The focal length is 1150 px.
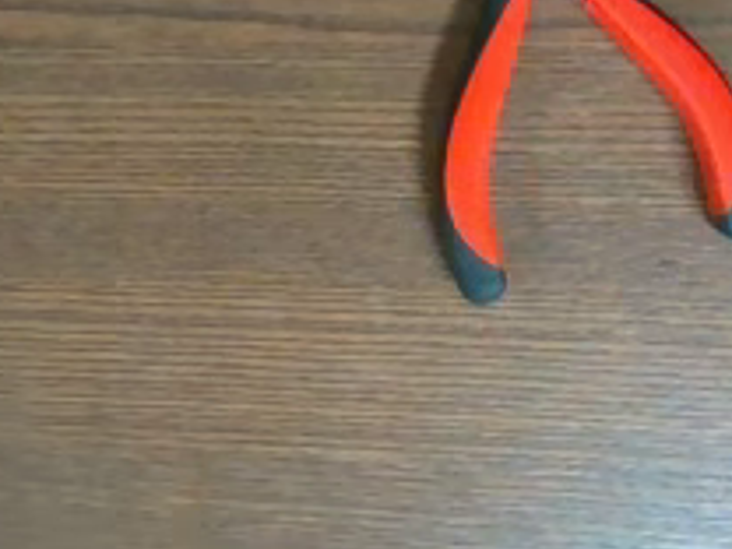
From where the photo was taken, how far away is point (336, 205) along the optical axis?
28.0 cm

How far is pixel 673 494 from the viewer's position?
0.946 feet

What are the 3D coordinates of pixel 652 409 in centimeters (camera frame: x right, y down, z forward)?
(6.8, 3.3, 28.6)

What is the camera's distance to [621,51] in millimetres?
278

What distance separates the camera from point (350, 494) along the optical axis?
0.287 meters

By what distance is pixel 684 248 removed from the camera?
28.3cm

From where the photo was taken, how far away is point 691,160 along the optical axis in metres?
0.281

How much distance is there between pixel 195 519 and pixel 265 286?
62 millimetres

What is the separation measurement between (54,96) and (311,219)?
70mm

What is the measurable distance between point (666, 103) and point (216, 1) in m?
0.109

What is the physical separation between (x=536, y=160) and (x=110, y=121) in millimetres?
103

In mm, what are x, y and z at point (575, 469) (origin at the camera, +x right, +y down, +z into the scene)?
(50, 48, 287)

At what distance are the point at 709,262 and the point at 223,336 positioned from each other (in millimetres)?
117

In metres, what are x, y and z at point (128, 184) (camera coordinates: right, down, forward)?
(-0.059, -0.022, 0.279)

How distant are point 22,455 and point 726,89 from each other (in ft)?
0.624

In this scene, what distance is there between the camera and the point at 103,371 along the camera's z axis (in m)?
0.283

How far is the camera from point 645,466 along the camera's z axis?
28.8 cm

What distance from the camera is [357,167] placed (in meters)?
0.279
